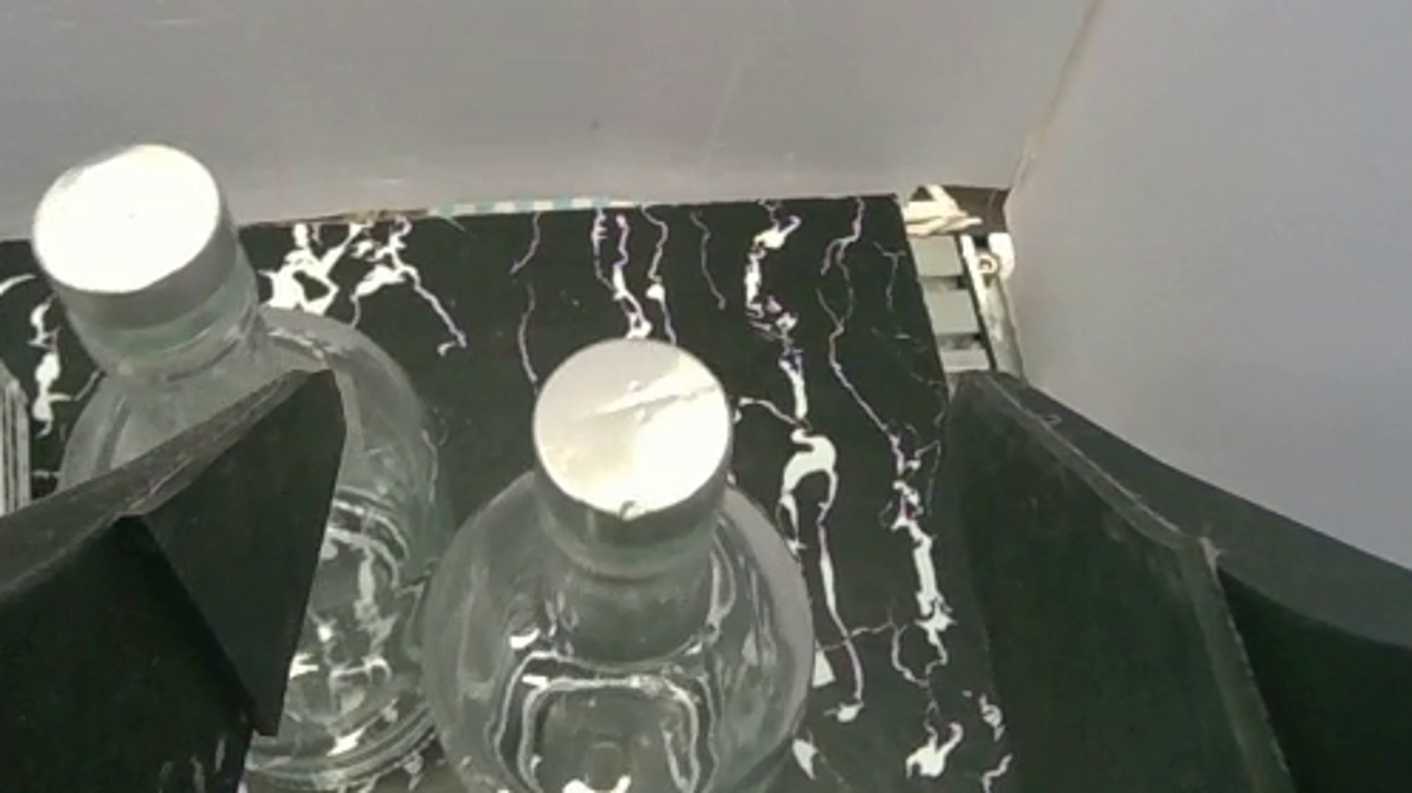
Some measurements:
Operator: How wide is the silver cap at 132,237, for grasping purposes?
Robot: 3.1 centimeters
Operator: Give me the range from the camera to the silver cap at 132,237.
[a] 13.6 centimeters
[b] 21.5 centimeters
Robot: [b]
